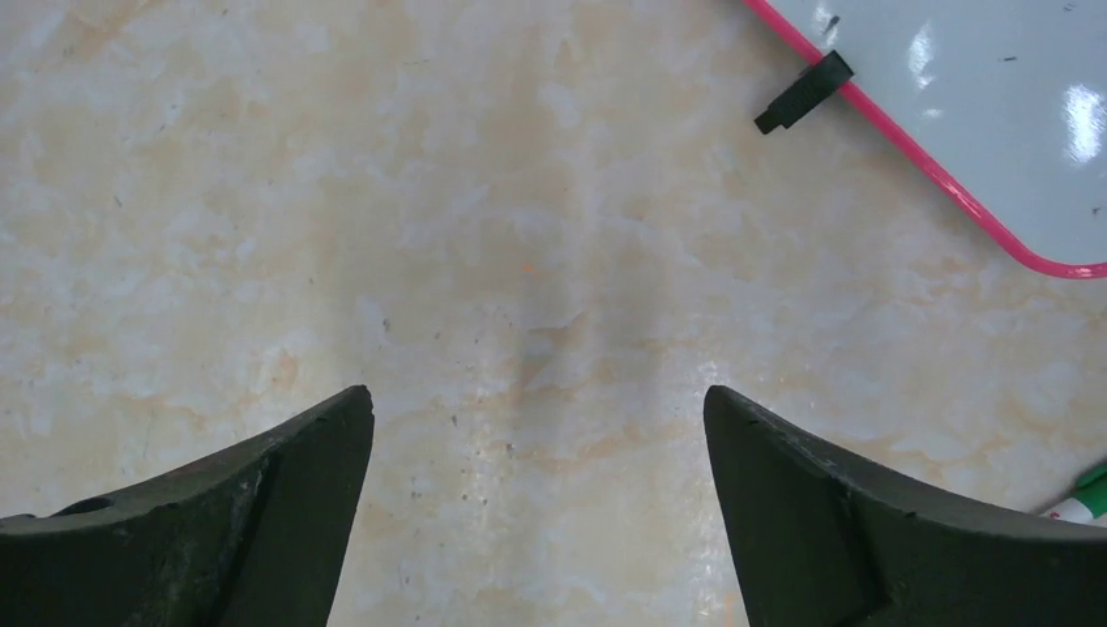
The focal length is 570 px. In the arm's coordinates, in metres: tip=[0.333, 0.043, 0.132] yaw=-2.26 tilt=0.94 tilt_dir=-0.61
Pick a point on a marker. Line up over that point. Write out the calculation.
Marker: pixel (1081, 508)
Spot straight below the gripper: (567, 378)
Error right in the picture ≈ 0.221 m
Error up in the picture ≈ -0.053 m
Picture right, in the arm's axes = (cos(yaw), sin(yaw)) = (cos(-2.26), sin(-2.26)) = (-0.636, -0.772)
Picture up, in the arm's axes = (-sin(yaw), cos(yaw)) = (0.772, -0.636)
Move = error right * picture right + error up * picture up = 0.221 * (-0.636, -0.772) + (-0.053) * (0.772, -0.636) = (-0.181, -0.137) m
Goal = tip + move = (0.333, 0.043) + (-0.181, -0.137) = (0.152, -0.094) m
Distance to move = sqrt((-0.181)^2 + (-0.137)^2) = 0.227 m
Lined up before moving (within 0.02 m)? 0.227 >= 0.02, so no
